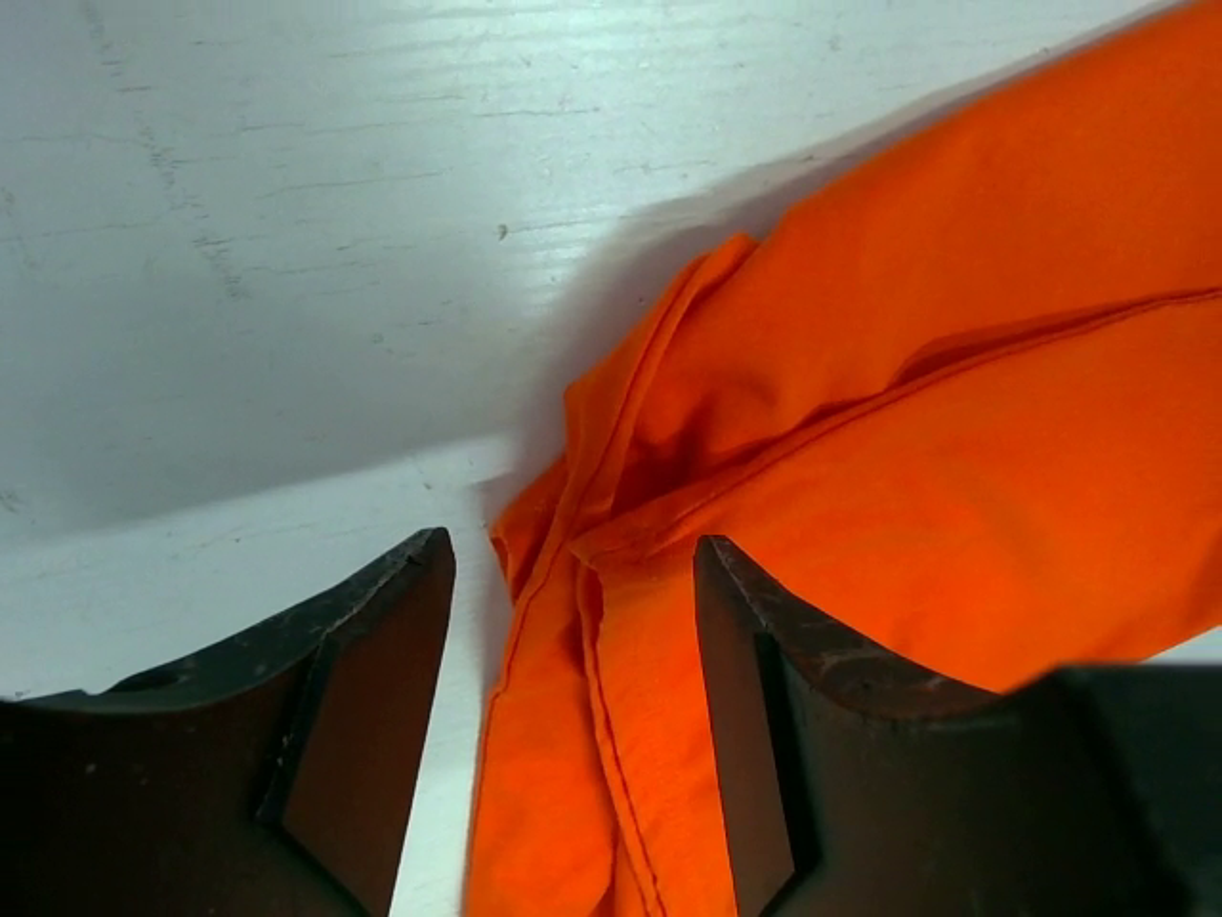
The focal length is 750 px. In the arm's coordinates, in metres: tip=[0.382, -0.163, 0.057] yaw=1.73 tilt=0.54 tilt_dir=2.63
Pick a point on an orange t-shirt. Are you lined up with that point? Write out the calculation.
Orange t-shirt: pixel (940, 400)
Spot straight below the gripper: (520, 465)
Offset right in the picture ≈ 0.113 m
Offset up in the picture ≈ 0.006 m
Picture right, in the arm's axes = (cos(yaw), sin(yaw)) = (cos(1.73), sin(1.73)) = (-0.159, 0.987)
Picture up, in the arm's axes = (-sin(yaw), cos(yaw)) = (-0.987, -0.159)
Move = offset right * picture right + offset up * picture up = 0.113 * (-0.159, 0.987) + 0.006 * (-0.987, -0.159) = (-0.024, 0.111) m
Goal = tip + move = (0.382, -0.163) + (-0.024, 0.111) = (0.358, -0.052) m
Length of the move = sqrt((-0.024)^2 + 0.111^2) = 0.114 m
Lined up (within 0.02 m)? 0.114 >= 0.02, so no
